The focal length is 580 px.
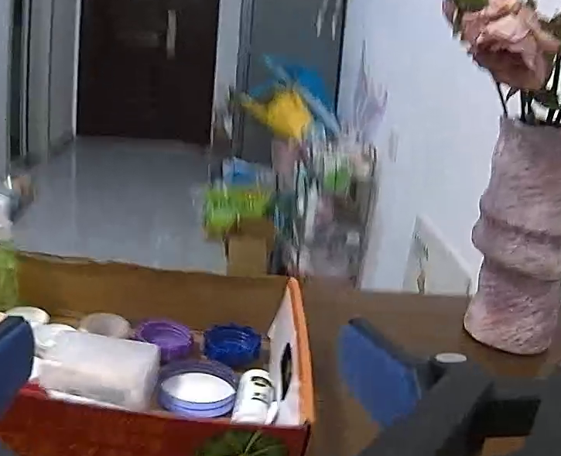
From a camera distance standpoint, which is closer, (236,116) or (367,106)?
(367,106)

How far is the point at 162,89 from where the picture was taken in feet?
15.397

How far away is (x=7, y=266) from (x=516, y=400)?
508mm

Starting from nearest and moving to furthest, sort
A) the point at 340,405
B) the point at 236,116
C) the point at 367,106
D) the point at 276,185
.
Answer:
the point at 340,405 → the point at 367,106 → the point at 276,185 → the point at 236,116

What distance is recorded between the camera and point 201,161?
4427 mm

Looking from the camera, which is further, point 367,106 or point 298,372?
point 367,106

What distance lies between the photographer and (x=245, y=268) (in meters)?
2.284

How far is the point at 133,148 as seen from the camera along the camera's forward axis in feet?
15.372

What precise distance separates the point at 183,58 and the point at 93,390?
454.7 centimetres

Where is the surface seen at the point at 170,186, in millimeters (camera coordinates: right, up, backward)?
(-719, 268, -3722)

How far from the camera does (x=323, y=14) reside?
2.941 meters

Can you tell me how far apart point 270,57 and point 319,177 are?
112.0 cm

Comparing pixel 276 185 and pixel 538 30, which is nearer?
pixel 538 30

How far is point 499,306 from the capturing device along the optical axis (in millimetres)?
586

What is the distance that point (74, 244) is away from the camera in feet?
8.662

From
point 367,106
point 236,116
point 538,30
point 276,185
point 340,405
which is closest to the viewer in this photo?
point 538,30

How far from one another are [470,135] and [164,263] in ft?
5.375

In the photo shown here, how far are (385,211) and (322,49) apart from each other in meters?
1.361

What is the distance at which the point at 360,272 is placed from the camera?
2230mm

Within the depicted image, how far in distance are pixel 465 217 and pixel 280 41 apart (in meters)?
1.992

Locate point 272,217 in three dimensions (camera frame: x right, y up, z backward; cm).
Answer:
(-3.7, 5.2, -277.3)

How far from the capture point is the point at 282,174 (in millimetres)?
2835

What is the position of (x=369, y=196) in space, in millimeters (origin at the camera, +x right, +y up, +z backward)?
(340, 117, -2174)
